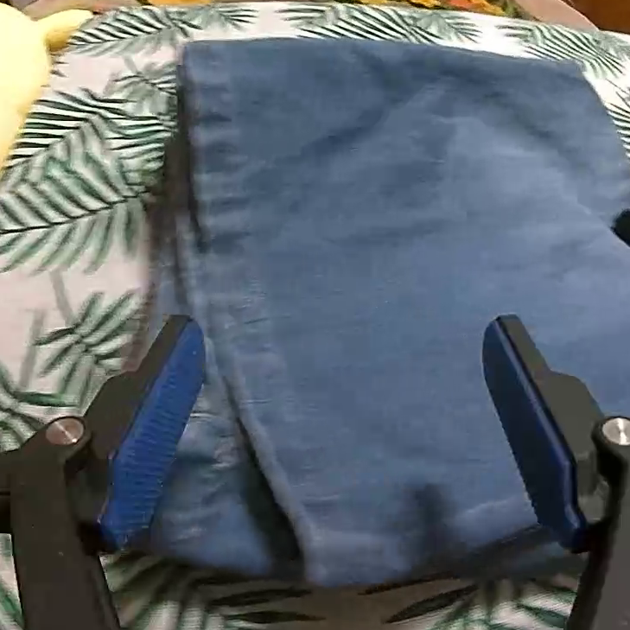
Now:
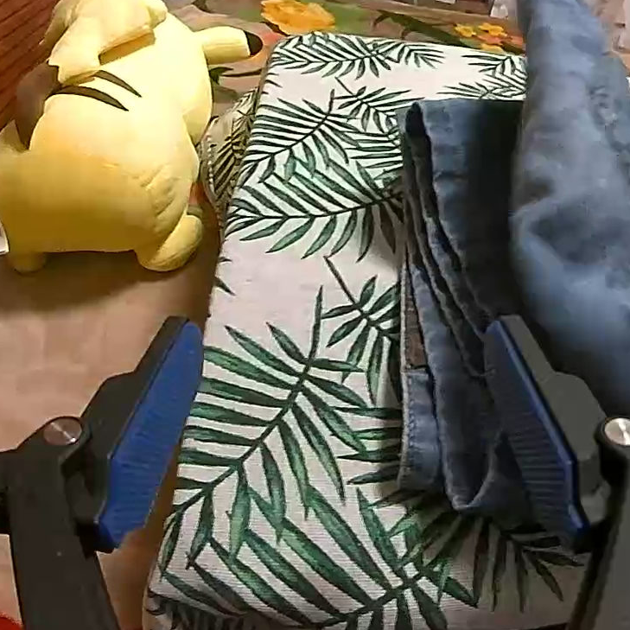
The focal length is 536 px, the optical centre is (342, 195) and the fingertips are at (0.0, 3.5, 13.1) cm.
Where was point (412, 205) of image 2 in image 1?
[174, 196]
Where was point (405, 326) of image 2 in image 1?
[132, 346]
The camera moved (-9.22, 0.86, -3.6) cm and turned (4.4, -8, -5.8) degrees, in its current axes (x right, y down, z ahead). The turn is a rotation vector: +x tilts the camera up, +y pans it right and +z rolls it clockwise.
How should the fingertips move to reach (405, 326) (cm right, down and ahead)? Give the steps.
Same point in image 1: (132, 346)
Lens distortion: too large to triangulate
Depth ≈ 22.1 cm
Right of the camera = (x - centre x) * depth / focal length = (405 - 342) * 22.1 / 536 = 2.6 cm
Down from the camera = (y - centre y) * depth / focal length = (326 - 195) * 22.1 / 536 = 5.4 cm
Offset = (right, down, depth) - fingertips = (2.6, 5.4, 22.1) - (0.0, 3.5, 13.1) = (2.6, 1.9, 9.0) cm
Would the fingertips close on that exact spot? no
